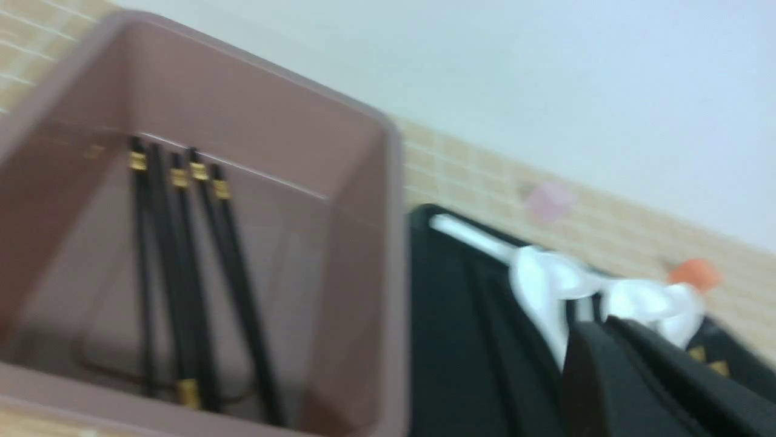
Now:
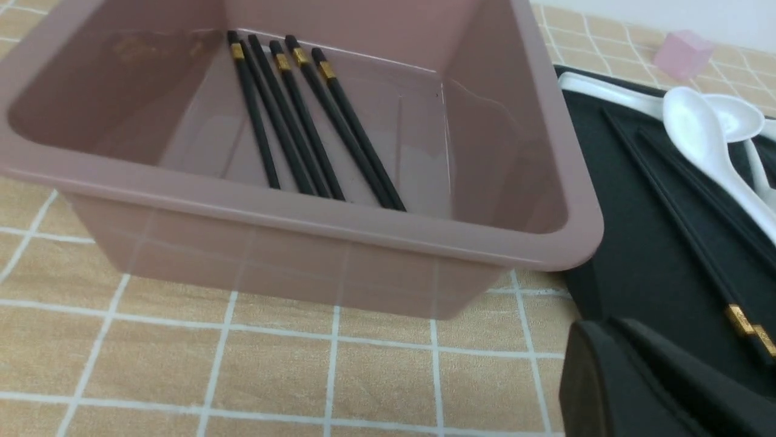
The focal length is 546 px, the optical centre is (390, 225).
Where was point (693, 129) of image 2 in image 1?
[536, 285]
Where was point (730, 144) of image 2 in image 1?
[566, 300]
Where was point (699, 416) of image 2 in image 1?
on the gripper
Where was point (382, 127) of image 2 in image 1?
[264, 257]
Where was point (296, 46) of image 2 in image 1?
[196, 160]
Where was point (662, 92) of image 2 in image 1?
[520, 243]
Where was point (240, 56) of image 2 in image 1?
[138, 167]
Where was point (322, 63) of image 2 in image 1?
[219, 182]
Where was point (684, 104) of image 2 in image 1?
[534, 262]
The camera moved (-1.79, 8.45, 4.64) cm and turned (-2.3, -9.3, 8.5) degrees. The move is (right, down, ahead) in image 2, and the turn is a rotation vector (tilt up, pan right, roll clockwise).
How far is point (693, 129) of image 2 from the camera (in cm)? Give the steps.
In image 1: (536, 285)
Lens distortion: small
Without the rotation = (536, 285) rotated by (2.3, 9.3, -8.5) degrees = (642, 236)
Parallax in y = 236 - 129 = 107 px
Pixels from centre = 236 - 225 = 11 px
Depth = (focal length × move down - pixels from centre × move ahead) / parallax = (546 × 8.45 - 11 × 4.64) / 107 = (4613.7 - 51.04) / 107 = 4562.66 / 107 = 42.6 cm
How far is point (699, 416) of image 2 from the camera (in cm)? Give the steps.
In image 1: it moves with the camera, so can't triangulate
Depth by eye ≈ 8.5 cm
